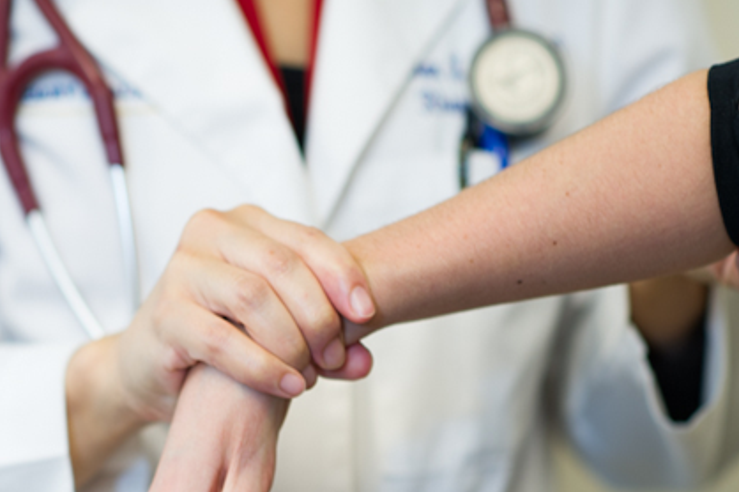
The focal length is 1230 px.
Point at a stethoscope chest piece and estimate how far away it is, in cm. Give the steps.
Pixel: (517, 82)
Opposite edges: (511, 29), (524, 137)
Size in pixels = √((524 - 511)² + (137 - 29)²) = 109 px
Physical size ≈ 4.6 cm
Depth = focal length × physical size / size in pixels = 1230 × 4.6 / 109 = 51.9 cm
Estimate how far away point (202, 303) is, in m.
0.413
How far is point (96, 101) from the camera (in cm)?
50.6
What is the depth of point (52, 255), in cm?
50.2
